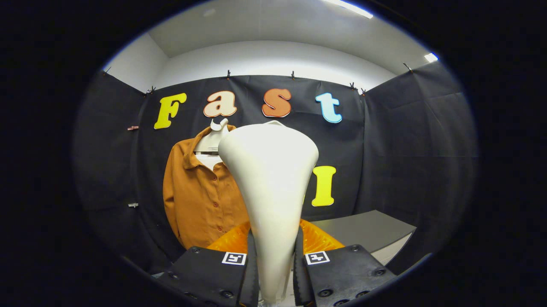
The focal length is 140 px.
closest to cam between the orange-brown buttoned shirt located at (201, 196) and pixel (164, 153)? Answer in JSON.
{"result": "orange-brown buttoned shirt located at (201, 196)"}
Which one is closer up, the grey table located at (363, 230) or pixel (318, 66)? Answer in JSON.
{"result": "grey table located at (363, 230)"}
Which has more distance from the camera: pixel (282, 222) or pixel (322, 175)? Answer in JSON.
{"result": "pixel (322, 175)"}
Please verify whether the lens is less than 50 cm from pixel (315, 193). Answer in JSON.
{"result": false}
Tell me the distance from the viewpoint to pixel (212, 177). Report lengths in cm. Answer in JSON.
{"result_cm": 40.0}
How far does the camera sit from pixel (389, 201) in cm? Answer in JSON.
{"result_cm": 63.3}
